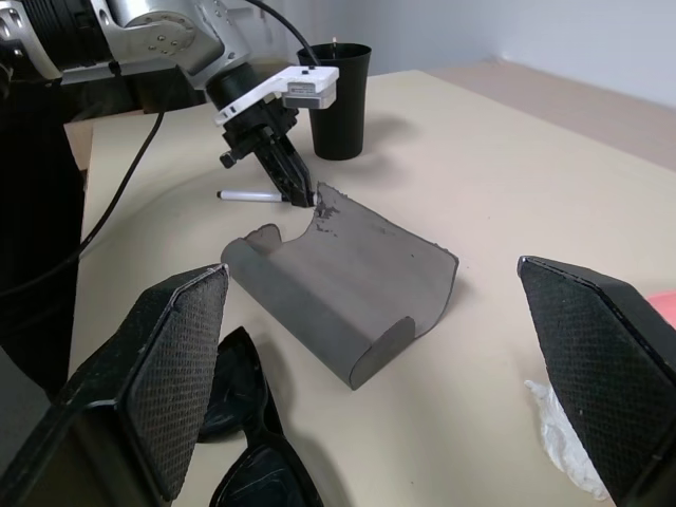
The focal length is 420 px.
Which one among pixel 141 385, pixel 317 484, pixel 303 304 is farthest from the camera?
pixel 303 304

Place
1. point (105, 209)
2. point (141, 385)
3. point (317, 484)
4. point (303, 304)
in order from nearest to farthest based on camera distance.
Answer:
point (141, 385), point (317, 484), point (303, 304), point (105, 209)

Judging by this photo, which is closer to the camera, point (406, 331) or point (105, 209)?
point (406, 331)

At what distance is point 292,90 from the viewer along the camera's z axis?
0.35 metres

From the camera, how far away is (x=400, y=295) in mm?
306

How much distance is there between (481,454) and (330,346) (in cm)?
10.2

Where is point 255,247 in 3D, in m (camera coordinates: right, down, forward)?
(-0.063, -0.004, 0.337)

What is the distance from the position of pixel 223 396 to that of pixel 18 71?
0.910ft

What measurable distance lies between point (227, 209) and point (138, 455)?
0.39 meters

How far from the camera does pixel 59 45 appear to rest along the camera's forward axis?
0.29 m

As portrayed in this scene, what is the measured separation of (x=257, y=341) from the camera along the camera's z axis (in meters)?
0.28

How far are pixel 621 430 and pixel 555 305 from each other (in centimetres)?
2.6

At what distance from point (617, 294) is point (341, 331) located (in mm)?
203

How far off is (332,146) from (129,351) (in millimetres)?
450

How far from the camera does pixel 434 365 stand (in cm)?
26.3

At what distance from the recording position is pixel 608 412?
0.07m

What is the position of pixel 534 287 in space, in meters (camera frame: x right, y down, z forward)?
(0.046, 0.008, 0.094)

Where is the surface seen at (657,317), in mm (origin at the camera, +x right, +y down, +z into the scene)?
(53, 10, 67)

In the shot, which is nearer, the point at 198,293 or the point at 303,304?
the point at 198,293

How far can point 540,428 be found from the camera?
225 mm

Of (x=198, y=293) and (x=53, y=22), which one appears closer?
(x=198, y=293)

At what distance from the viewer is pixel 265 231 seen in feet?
1.15

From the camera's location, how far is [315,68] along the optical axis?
0.38m
